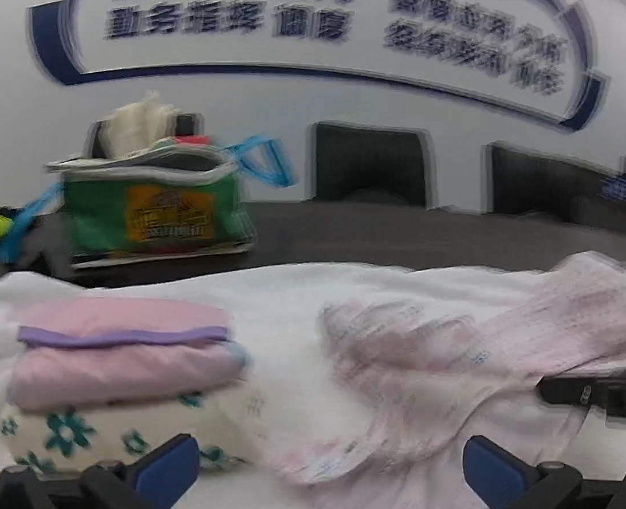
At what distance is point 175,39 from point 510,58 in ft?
7.193

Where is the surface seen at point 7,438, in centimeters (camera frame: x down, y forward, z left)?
(9.4, 17.7, 17.8)

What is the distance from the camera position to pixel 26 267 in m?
0.519

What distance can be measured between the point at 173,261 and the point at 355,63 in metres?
2.245

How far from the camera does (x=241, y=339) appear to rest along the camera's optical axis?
375 millimetres

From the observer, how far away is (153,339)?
0.216 metres

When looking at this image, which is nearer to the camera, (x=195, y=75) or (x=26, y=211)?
(x=26, y=211)

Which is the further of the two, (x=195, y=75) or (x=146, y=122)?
(x=195, y=75)

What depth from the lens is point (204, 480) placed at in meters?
0.218

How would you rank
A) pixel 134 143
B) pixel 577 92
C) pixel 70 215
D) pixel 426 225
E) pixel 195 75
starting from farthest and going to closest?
pixel 577 92
pixel 195 75
pixel 134 143
pixel 426 225
pixel 70 215

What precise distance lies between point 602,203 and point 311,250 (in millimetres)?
2676

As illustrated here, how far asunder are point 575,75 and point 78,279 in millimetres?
3535

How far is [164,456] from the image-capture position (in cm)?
10.6

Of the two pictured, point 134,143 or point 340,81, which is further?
point 340,81

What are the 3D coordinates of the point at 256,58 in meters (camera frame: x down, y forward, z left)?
(-1.172, 2.289, 0.335)

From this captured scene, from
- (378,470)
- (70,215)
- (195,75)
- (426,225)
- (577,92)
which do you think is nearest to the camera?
(378,470)

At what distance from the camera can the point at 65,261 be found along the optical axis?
55.0 centimetres

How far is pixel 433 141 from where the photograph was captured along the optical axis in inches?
105.22

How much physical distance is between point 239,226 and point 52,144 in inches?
86.52

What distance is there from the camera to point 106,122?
1.541 meters

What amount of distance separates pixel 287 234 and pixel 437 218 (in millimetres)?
392

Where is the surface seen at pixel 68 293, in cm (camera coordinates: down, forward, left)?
(3.0, 39.9, 26.3)

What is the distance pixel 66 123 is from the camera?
2.115 m
